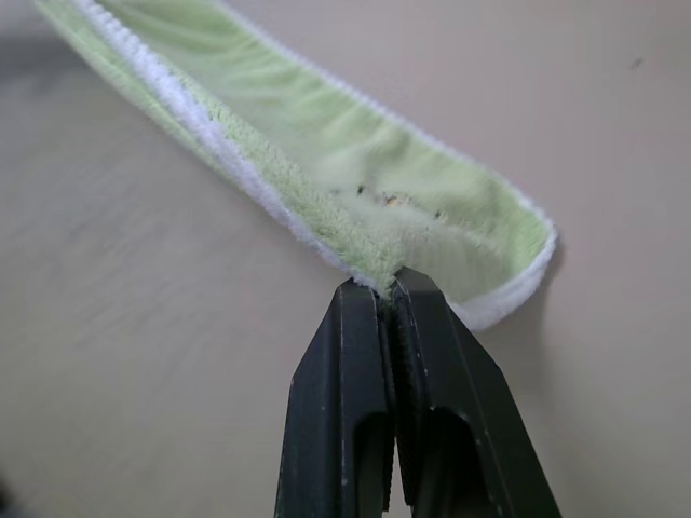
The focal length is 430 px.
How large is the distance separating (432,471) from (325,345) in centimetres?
2.4

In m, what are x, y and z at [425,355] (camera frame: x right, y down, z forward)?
(0.013, 0.015, 0.065)

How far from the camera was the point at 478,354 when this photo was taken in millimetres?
68

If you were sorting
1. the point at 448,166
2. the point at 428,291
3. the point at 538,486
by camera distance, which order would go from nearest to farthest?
the point at 538,486 < the point at 428,291 < the point at 448,166

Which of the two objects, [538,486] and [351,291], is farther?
[351,291]

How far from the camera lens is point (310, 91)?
0.295 meters

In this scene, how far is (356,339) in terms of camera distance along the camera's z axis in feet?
0.222

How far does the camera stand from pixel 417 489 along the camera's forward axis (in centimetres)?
6.5

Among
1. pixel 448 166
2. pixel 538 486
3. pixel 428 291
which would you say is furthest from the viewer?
pixel 448 166

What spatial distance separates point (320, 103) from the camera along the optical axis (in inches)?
11.28

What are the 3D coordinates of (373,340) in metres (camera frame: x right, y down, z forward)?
(0.005, 0.013, 0.068)

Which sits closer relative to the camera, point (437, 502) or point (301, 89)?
point (437, 502)

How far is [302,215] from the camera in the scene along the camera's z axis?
95mm

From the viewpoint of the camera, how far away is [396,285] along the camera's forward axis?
0.269 feet

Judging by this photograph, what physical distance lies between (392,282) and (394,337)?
0.041 feet

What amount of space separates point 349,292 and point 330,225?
2.0cm

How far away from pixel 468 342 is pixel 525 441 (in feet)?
0.054

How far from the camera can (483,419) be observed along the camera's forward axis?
59 millimetres

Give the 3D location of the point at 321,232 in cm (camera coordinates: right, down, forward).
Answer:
(-0.4, -0.6, 9.3)

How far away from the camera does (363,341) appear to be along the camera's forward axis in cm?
6.7

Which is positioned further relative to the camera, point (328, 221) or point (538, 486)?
point (328, 221)
